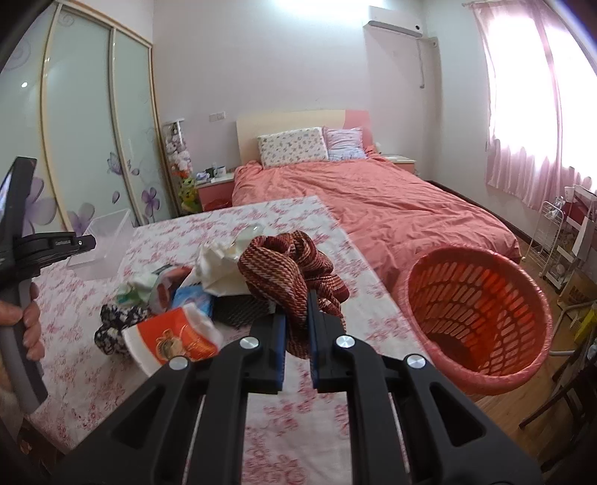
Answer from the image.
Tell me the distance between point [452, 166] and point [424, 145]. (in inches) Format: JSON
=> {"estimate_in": 19.6}
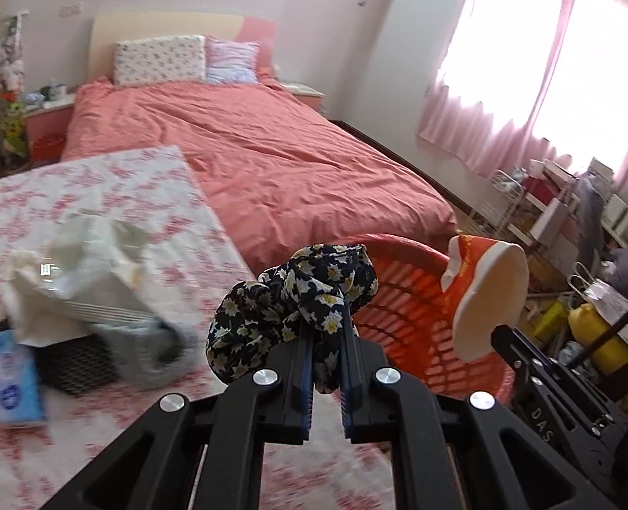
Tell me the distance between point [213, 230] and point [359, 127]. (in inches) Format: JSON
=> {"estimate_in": 120.9}
